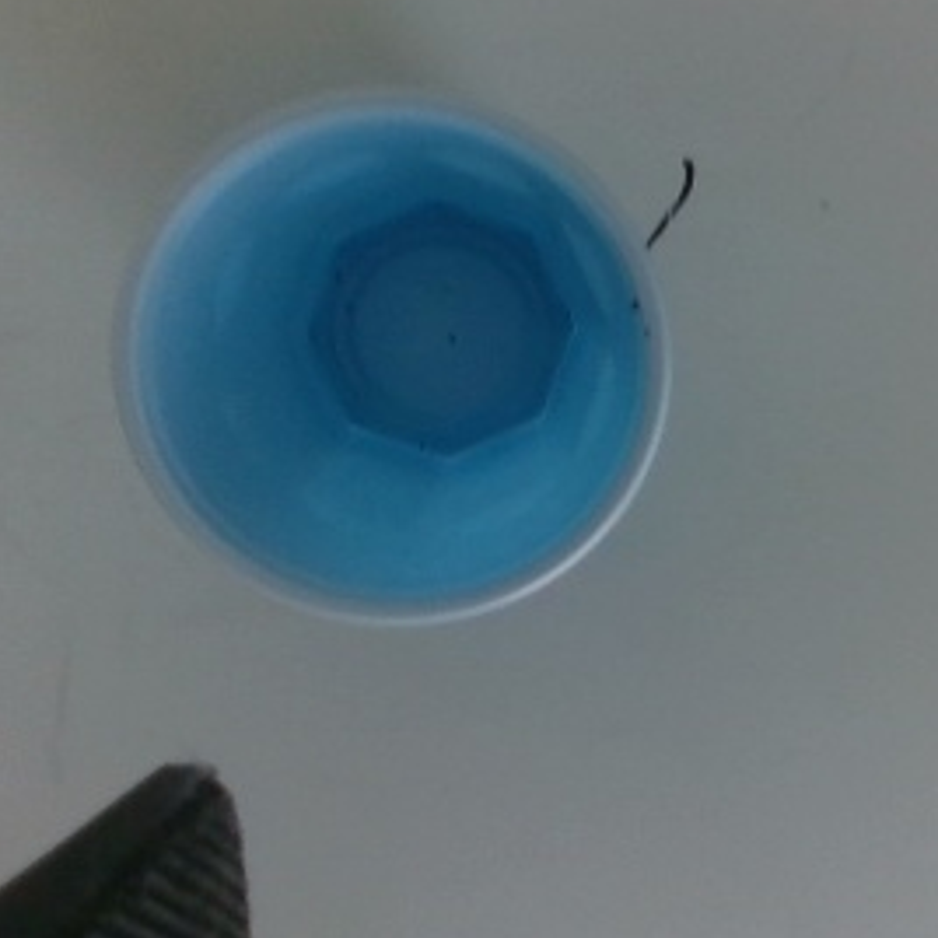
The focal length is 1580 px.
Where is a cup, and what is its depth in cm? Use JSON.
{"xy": [400, 358], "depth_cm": 29.1}
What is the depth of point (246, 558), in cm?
22.7
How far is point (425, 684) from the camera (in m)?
0.301
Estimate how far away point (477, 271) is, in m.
0.289
